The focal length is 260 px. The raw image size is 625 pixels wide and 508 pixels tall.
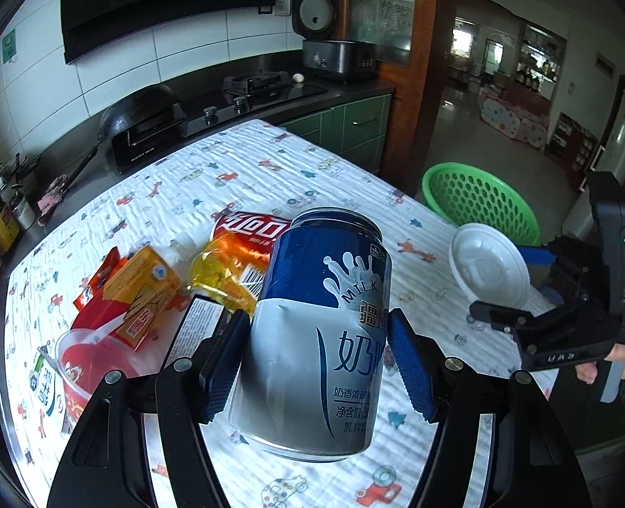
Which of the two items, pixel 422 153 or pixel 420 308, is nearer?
pixel 420 308

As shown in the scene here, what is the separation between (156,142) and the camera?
575 mm

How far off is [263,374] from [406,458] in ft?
0.603

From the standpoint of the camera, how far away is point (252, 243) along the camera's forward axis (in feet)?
0.796

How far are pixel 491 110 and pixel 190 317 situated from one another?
13.984 ft

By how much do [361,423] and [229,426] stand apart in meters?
0.164

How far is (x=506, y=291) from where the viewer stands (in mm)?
185

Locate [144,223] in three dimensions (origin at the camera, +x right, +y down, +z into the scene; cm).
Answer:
(-27.2, -4.7, 34.9)

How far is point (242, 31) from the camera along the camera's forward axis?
797 millimetres

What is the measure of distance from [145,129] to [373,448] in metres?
0.890

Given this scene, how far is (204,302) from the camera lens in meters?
0.245

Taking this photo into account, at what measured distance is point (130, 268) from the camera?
0.708 feet

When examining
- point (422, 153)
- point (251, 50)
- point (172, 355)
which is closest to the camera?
point (172, 355)

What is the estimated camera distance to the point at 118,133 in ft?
1.776

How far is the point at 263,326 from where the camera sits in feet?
0.322

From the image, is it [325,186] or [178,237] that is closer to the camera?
[178,237]

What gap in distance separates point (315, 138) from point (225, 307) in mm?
754

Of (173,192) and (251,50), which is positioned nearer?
(173,192)

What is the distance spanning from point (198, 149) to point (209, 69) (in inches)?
26.51

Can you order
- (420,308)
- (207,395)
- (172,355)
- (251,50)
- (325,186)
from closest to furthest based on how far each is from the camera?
(207,395) < (172,355) < (420,308) < (325,186) < (251,50)

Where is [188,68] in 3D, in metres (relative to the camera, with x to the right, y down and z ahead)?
(-0.524, -0.768, 0.773)

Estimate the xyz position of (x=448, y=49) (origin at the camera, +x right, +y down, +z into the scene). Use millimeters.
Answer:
(643, -971, 805)

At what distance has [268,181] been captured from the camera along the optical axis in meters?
0.405
